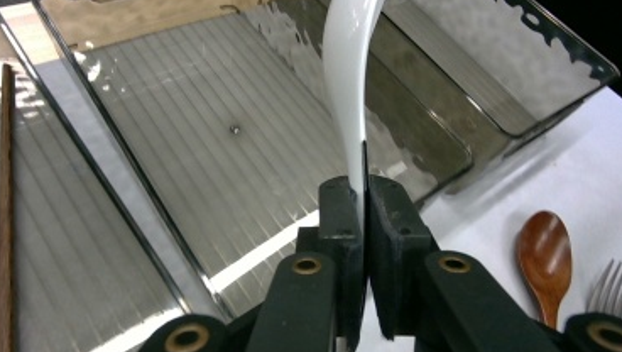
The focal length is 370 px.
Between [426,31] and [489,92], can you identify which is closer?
[489,92]

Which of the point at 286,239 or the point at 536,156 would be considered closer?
the point at 286,239

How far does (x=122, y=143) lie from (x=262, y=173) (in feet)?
0.31

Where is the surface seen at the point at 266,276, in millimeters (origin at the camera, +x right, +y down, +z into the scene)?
(-27, 61, 223)

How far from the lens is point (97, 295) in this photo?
8.00 inches

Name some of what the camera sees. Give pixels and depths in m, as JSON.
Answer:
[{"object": "white spoon", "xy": [352, 71], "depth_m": 0.096}, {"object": "brown chopstick", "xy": [4, 224], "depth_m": 0.212}]

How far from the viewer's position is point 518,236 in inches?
10.70

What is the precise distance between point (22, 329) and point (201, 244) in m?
0.09

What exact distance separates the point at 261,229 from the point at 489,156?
0.15 m

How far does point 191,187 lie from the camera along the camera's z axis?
0.24m

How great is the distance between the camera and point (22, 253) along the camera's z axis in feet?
0.68

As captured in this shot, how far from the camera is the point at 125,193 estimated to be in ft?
0.77

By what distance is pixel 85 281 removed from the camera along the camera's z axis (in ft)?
0.68

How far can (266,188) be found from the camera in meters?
0.25

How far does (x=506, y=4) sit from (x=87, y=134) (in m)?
0.36

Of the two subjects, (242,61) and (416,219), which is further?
(242,61)

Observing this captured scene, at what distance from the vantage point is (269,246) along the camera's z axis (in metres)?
0.23

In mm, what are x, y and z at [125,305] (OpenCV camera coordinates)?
(-101, 71, 203)
